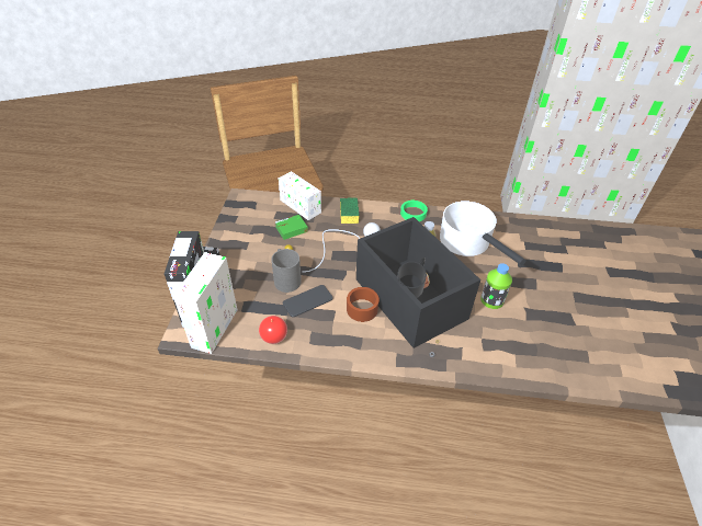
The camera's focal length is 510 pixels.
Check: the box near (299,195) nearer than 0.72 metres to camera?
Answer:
no
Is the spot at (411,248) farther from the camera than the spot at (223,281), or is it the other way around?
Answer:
the spot at (411,248)
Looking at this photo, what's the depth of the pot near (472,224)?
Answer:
approx. 1.77 metres
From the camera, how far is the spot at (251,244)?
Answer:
approx. 1.68 metres
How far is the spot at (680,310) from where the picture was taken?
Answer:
approx. 1.53 metres
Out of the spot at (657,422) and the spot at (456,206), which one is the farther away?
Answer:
the spot at (657,422)
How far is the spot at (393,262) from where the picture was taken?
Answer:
approx. 1.61 metres
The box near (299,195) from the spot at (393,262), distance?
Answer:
approx. 0.40 metres
